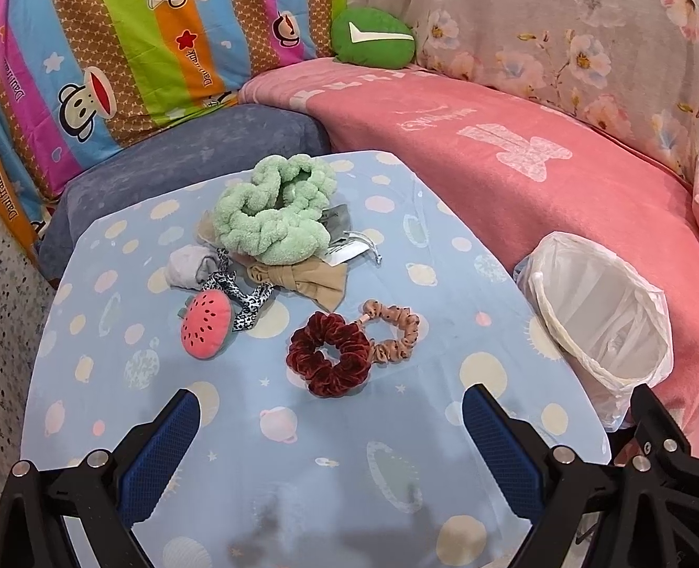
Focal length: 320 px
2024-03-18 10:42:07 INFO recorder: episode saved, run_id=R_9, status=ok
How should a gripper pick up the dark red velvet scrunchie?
pinch the fabric gently
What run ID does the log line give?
R_9
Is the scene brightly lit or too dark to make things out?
brightly lit
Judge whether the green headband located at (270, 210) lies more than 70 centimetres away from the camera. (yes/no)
no
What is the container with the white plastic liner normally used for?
holding rubbish
